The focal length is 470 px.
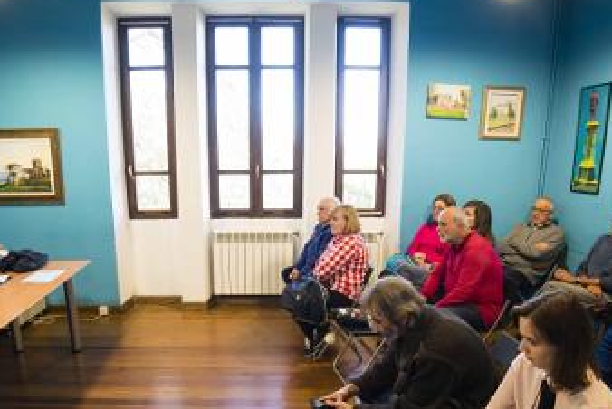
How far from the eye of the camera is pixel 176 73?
4.86 m

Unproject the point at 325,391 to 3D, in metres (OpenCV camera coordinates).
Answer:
(0.13, 1.38, 3.25)

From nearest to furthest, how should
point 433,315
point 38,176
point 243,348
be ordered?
point 433,315, point 243,348, point 38,176

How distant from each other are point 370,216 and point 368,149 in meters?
0.75

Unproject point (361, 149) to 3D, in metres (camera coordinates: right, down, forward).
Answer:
(0.61, -0.58, 5.39)

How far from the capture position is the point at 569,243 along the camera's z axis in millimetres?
4655

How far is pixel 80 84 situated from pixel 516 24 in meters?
4.32

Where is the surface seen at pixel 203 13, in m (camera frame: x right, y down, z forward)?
(-1.07, -1.93, 5.11)

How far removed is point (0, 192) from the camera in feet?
15.5

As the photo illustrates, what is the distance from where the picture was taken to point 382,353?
2225 millimetres

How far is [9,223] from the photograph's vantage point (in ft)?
15.6

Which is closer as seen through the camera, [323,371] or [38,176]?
[323,371]

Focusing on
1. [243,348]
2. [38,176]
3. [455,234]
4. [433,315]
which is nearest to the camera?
[433,315]

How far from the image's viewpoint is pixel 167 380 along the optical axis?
132 inches

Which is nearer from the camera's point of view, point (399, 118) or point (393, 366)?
point (393, 366)

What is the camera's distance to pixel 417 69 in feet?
16.2

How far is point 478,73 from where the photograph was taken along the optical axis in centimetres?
495

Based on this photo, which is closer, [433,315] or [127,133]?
[433,315]

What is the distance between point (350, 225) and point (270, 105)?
1.99m

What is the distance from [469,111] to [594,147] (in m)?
1.18

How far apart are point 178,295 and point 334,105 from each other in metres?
2.75

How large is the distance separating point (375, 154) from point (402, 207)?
749 millimetres

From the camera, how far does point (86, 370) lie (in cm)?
353
